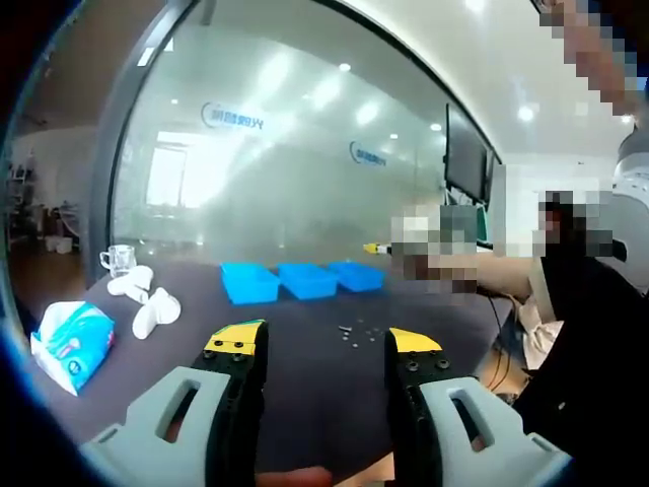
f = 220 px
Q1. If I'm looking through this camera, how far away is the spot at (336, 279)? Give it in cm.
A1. 56.0 centimeters

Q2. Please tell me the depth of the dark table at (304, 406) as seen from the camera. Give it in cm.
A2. 18.0 centimeters

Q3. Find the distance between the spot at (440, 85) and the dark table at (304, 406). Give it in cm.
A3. 216.3 centimeters

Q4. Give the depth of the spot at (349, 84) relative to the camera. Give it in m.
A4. 0.863 meters

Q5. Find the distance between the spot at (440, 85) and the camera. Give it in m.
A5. 1.360 meters

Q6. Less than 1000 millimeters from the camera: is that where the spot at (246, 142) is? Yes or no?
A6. Yes

